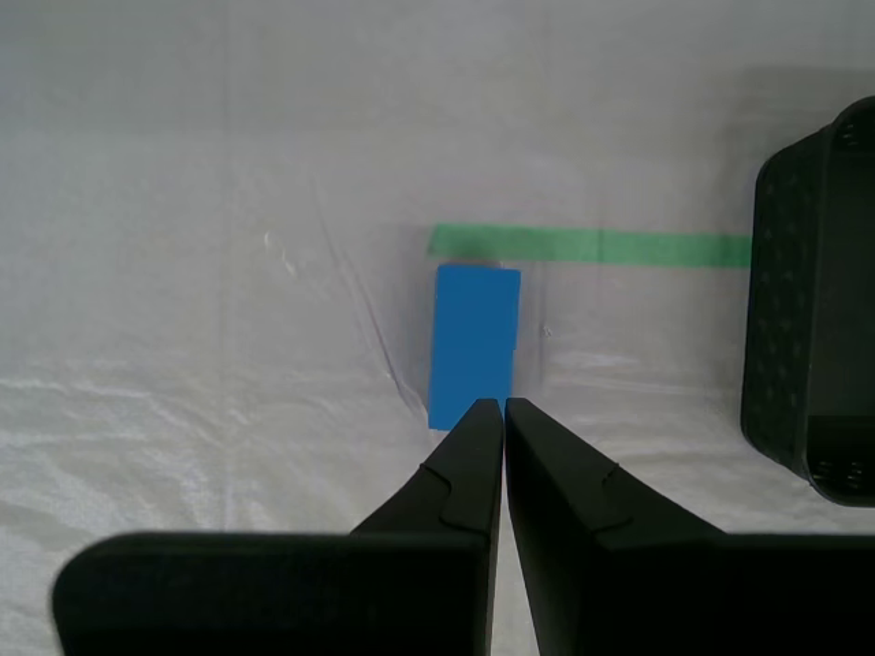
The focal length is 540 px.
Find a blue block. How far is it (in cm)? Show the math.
Pixel: (475, 346)
Opposite edges: (432, 346), (514, 351)
Apparent size = sqrt((514 - 432)^2 + (351 - 346)^2) = 82 px
Actual size: about 4.0 cm
Distance from the camera = focal length * actual size / apparent size = 540 * 4.0 / 82 = 26.3 cm
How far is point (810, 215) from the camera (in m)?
0.25
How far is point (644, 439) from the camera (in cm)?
30.4
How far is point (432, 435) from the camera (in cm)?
29.7
